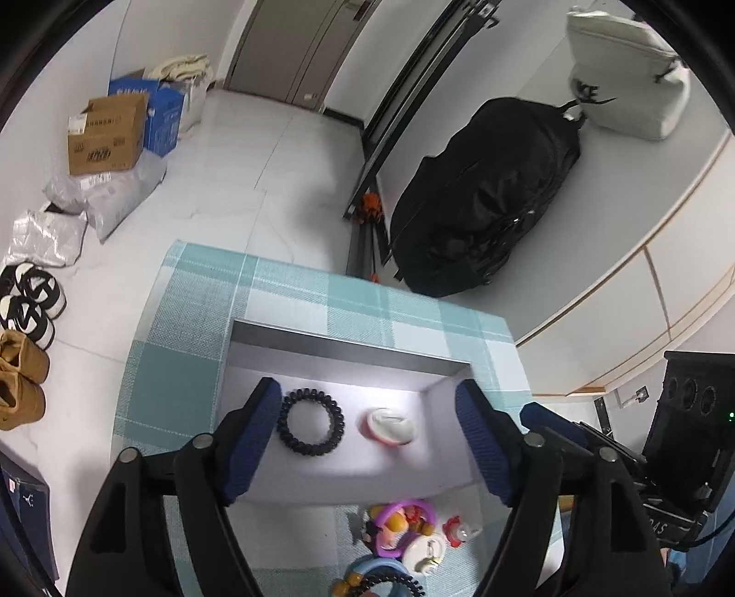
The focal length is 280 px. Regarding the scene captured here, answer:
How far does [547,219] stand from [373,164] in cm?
67.8

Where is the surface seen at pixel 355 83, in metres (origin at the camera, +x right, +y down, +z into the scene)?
(-0.088, -1.789, 1.663)

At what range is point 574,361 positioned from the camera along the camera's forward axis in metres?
0.614

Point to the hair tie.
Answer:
(310, 428)

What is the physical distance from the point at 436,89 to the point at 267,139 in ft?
2.979

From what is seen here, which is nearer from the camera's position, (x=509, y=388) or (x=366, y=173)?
(x=509, y=388)

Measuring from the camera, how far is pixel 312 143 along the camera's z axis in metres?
1.426

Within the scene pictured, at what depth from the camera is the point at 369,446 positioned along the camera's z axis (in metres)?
0.201

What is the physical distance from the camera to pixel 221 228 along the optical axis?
2.600ft

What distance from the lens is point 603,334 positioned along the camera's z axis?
0.492 meters

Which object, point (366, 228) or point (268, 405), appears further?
point (366, 228)

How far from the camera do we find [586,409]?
1246 mm

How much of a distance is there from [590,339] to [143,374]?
763 mm

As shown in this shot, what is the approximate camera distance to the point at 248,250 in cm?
79.7

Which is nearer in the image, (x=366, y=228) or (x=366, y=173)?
(x=366, y=173)

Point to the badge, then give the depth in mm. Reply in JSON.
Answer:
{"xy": [389, 426], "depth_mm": 211}

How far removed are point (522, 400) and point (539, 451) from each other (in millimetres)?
303

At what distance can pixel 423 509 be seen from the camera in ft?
0.534

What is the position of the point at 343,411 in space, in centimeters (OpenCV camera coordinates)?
(-1.8, 7.6, 20.8)
